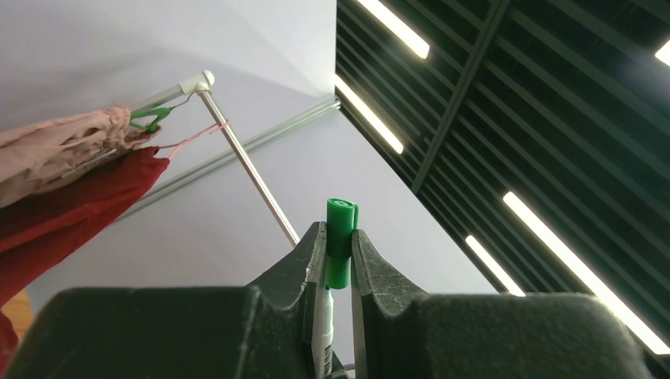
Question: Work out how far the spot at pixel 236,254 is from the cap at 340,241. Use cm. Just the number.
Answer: 81.4

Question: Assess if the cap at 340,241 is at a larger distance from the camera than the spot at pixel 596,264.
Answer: Nope.

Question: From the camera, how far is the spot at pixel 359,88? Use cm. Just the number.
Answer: 295.5

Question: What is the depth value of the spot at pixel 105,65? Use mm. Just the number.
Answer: 618

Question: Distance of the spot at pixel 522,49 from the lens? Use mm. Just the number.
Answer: 1641

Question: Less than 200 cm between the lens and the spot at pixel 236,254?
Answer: Yep.

